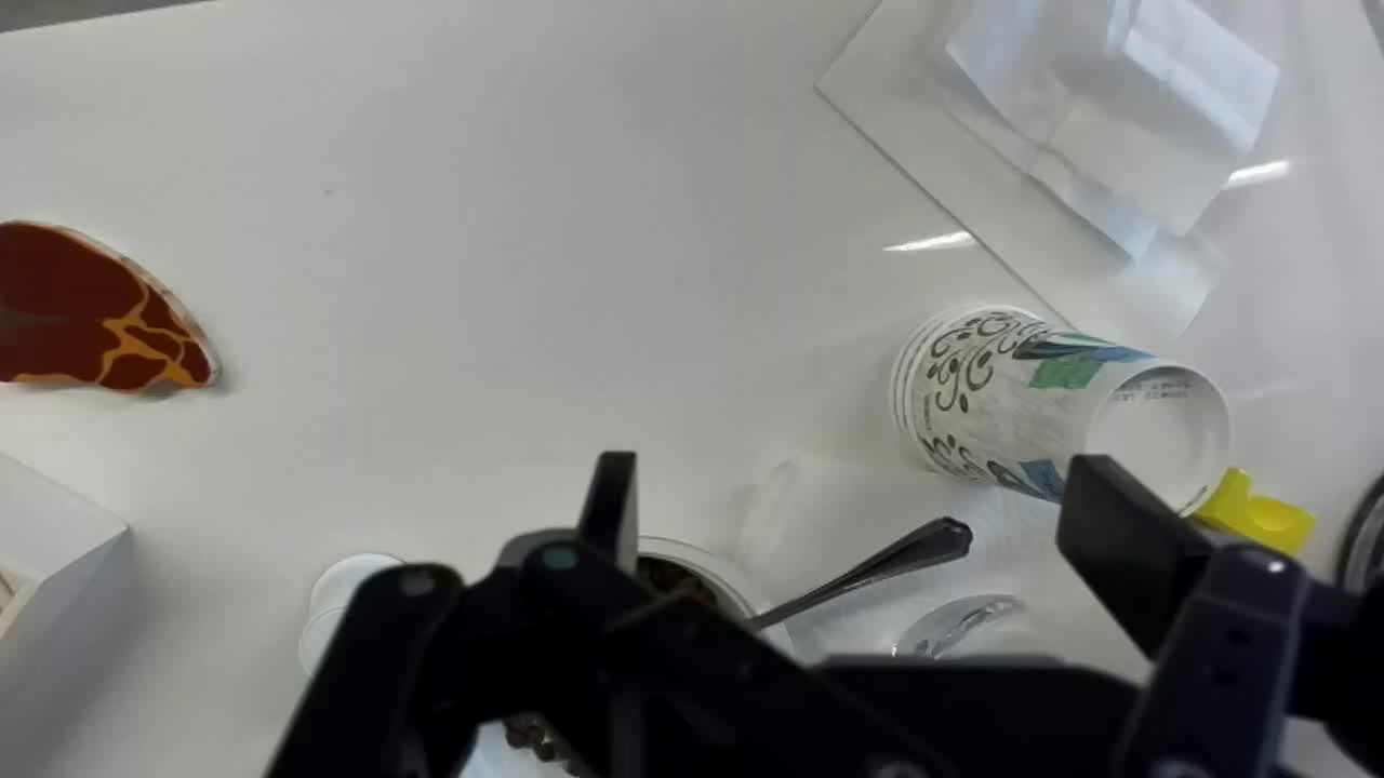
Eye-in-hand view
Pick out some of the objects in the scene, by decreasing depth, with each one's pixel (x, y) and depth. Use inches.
1. yellow plastic object: [1280, 526]; 16.7 in
2. metal spoon: [940, 540]; 16.0 in
3. white bowl: [732, 585]; 15.3 in
4. white paper napkin: [1135, 115]; 15.0 in
5. white paper napkin: [889, 82]; 14.8 in
6. patterned paper cup: [1002, 396]; 12.5 in
7. white box: [53, 540]; 12.4 in
8. white plastic lid: [1168, 426]; 11.4 in

